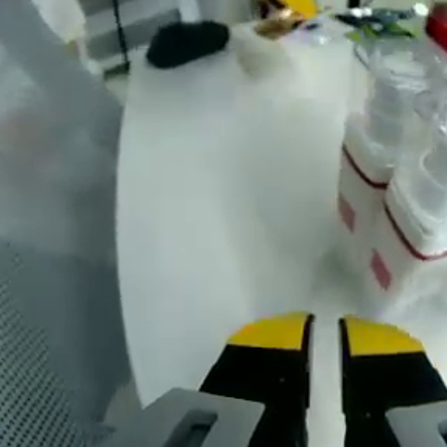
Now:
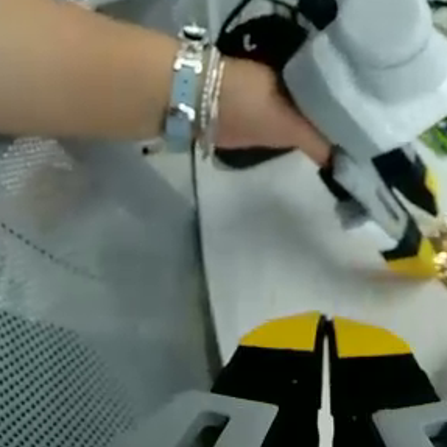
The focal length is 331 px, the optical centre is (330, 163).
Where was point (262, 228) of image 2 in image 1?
[173, 114]
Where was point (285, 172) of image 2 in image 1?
[209, 70]
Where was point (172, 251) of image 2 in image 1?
[88, 138]
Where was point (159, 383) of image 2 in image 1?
[53, 255]
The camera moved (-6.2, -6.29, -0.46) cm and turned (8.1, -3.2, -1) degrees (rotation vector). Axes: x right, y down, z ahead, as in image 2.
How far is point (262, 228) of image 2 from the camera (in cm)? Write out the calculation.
Same point in image 1: (173, 114)
Lens distortion: too large to triangulate
Estimated depth ≈ 27.8 cm
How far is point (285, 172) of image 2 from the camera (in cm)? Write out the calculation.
Same point in image 1: (209, 70)
Lens distortion: too large to triangulate
Estimated depth ≈ 33.6 cm
